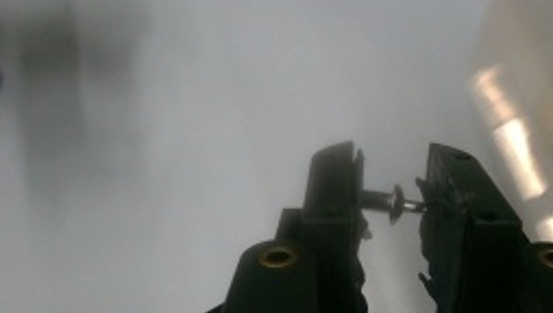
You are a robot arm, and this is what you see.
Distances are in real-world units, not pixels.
- Euclidean point 371,266–point 373,131: 88 millimeters
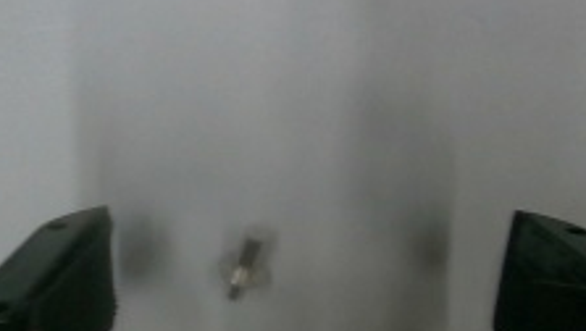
- Euclidean the small screw near 245,264–point 248,169: 19 millimeters
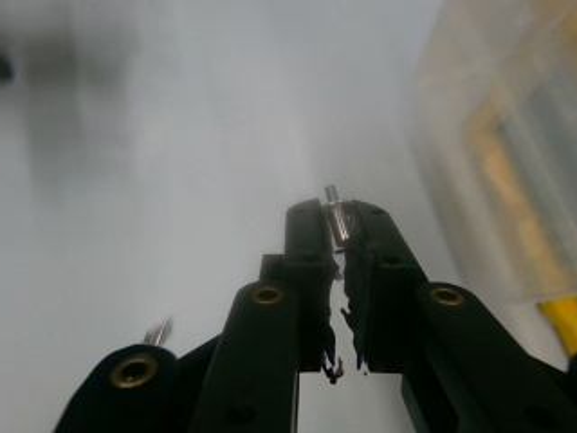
- Euclidean the drawer near 547,172–point 345,89: 167 millimeters
